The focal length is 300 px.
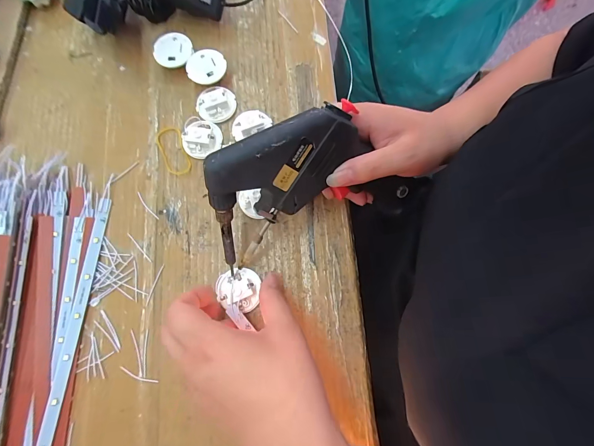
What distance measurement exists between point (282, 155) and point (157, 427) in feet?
0.782

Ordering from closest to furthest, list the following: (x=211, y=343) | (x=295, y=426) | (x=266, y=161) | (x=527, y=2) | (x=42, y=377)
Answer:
(x=295, y=426), (x=211, y=343), (x=266, y=161), (x=42, y=377), (x=527, y=2)

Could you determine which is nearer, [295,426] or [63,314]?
[295,426]

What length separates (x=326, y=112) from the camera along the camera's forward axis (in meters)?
0.210

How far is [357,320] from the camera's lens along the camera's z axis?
0.260 meters

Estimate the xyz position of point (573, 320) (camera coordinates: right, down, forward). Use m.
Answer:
(0.118, 0.042, 0.129)

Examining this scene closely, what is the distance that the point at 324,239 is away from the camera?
275 millimetres

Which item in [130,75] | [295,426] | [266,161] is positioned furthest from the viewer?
[130,75]

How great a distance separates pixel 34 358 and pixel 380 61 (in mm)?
729

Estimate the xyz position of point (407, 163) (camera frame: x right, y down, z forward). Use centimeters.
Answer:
(8.2, -4.4, 22.3)

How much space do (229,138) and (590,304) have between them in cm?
28.1

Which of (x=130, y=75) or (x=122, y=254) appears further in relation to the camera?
(x=130, y=75)

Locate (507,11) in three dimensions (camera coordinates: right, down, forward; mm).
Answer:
(377, -379, 542)

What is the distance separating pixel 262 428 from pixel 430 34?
680 mm

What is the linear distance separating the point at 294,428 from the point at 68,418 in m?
0.210

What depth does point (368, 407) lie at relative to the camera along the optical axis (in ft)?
0.804

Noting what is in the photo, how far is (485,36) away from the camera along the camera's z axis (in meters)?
0.588

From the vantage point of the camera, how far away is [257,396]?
0.537 ft

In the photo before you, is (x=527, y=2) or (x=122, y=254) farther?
(x=527, y=2)

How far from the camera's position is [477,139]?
20.3 cm

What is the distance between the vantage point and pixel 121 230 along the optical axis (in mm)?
281

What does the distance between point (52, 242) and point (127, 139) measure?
11.6 centimetres

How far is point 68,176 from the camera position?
0.288 metres
